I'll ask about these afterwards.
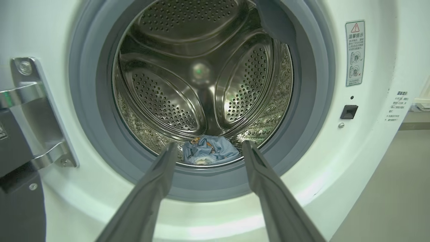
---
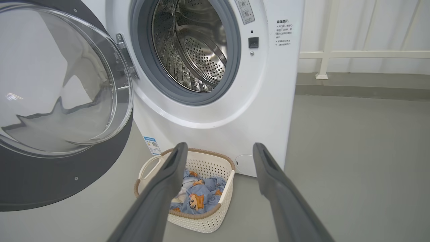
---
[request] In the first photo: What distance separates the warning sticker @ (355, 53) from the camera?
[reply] Around 0.191 m.
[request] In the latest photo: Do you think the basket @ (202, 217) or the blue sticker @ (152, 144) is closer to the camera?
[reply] The basket is the nearer one.
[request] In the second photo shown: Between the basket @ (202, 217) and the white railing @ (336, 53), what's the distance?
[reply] They're about 1.114 m apart.
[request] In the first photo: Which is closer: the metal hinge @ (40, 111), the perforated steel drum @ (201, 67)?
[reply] Should be the metal hinge.
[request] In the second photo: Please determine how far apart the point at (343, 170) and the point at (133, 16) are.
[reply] Estimated: 0.810 m.
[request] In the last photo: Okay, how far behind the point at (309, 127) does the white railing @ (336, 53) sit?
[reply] Roughly 0.157 m.
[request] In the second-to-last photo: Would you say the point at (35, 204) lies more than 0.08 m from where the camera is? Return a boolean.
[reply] true
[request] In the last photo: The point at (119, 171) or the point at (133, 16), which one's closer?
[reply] The point at (133, 16) sits closer.
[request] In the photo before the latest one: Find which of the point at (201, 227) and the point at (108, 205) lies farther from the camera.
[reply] The point at (201, 227) is the farther one.
